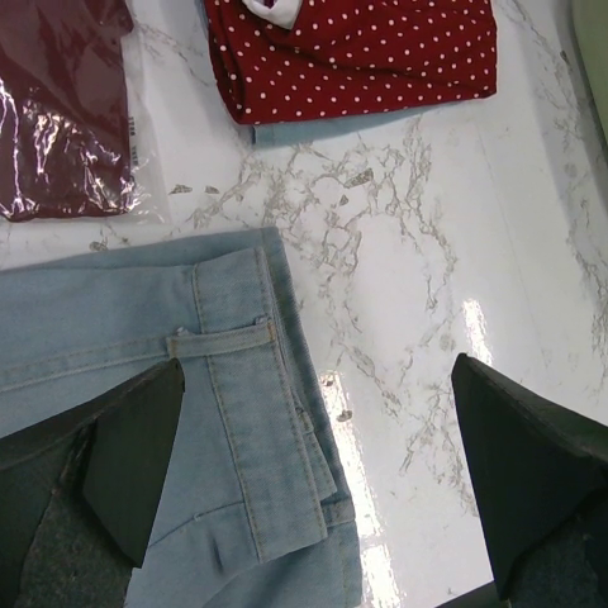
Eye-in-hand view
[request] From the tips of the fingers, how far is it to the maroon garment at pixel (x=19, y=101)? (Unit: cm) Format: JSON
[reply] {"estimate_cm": 23.9}
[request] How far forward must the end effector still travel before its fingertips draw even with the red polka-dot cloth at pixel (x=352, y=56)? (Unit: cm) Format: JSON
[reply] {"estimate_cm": 24.7}
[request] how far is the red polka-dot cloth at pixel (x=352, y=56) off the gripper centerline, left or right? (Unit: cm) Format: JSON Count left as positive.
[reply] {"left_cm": -2.2}
